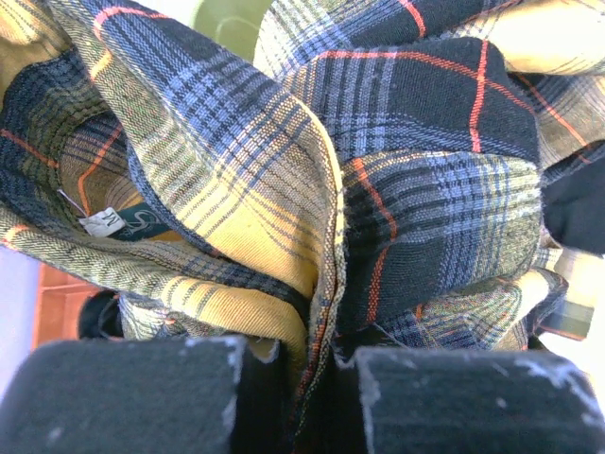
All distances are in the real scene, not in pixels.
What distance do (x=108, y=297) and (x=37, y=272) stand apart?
15.4cm

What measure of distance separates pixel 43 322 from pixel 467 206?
552 mm

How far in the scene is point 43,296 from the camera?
477 mm

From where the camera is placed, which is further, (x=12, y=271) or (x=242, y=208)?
(x=12, y=271)

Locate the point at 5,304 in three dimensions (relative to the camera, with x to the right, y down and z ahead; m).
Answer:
(-0.389, 0.098, 0.470)

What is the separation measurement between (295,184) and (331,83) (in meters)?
0.028

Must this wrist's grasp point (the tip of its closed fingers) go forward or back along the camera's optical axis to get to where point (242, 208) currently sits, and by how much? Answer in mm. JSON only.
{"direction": "back", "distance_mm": 60}

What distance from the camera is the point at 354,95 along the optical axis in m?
0.091

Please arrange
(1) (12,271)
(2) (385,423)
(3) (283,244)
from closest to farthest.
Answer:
1. (2) (385,423)
2. (3) (283,244)
3. (1) (12,271)

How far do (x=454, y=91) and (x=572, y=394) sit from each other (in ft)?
0.254

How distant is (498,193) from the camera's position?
0.088 meters

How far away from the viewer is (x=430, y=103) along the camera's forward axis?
0.299 feet

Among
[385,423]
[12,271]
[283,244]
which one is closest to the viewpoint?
[385,423]

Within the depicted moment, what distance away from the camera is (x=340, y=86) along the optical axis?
9.2 cm

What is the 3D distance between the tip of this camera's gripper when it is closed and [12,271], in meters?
0.516

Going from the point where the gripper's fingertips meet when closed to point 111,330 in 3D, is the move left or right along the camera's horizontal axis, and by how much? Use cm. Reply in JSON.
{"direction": "left", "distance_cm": 23.7}

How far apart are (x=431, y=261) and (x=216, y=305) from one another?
0.050 meters

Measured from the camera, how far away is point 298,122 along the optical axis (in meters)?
0.084

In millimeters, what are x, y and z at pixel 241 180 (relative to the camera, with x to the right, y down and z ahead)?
(-16, -11, 89)

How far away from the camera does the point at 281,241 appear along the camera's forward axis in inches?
3.41

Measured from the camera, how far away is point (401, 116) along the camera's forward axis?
9.0 centimetres

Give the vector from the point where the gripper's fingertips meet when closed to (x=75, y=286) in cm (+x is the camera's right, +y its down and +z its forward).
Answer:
(-30.9, 5.8, 33.6)

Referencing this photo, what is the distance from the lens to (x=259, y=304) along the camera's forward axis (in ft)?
0.263

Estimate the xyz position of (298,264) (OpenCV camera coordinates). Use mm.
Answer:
(-2, 9, 86)

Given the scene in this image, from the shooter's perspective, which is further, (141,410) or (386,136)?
(386,136)

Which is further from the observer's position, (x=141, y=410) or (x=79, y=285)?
(x=79, y=285)
